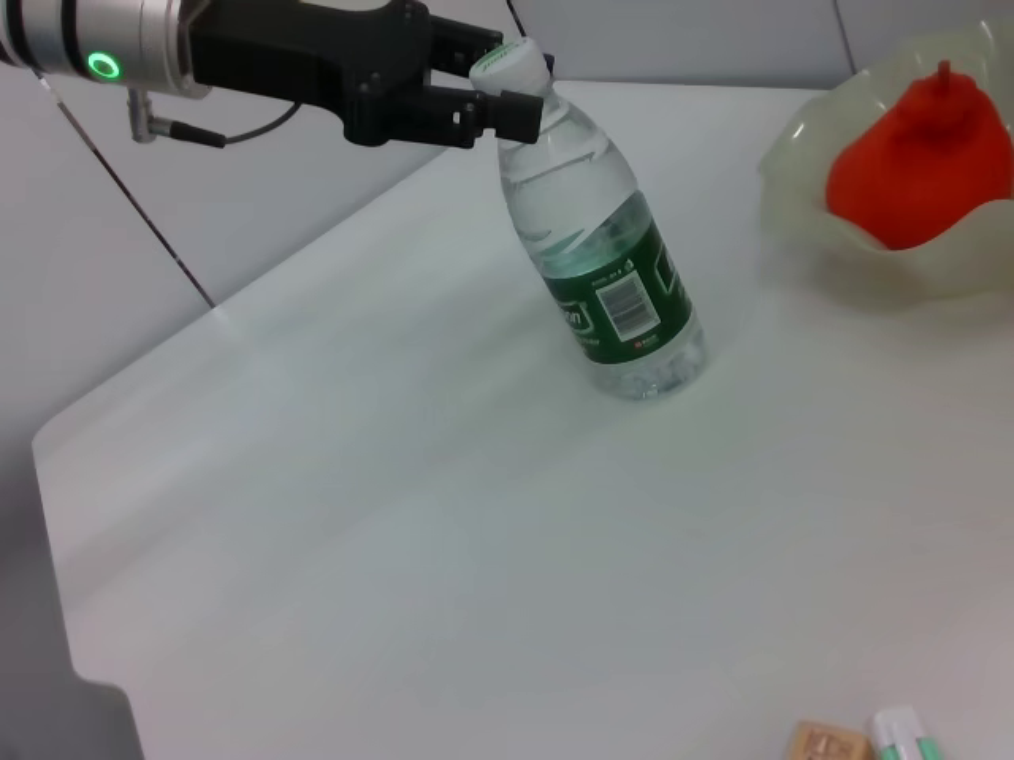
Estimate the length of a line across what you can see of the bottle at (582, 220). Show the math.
Physical size ≈ 17.5 cm
Opposite edges: (501, 46), (663, 391)
Size in the image = sqrt((663 - 501)^2 + (391 - 46)^2) = 381 px
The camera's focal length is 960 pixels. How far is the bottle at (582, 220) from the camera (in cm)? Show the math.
Depth = focal length * physical size / size in the image = 960 * 17.5 / 381 = 44.1 cm
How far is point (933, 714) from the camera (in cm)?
29.0
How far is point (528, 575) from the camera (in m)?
0.417
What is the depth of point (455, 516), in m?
0.474
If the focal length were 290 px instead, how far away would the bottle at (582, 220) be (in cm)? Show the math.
Depth = focal length * physical size / size in the image = 290 * 17.5 / 381 = 13.3 cm
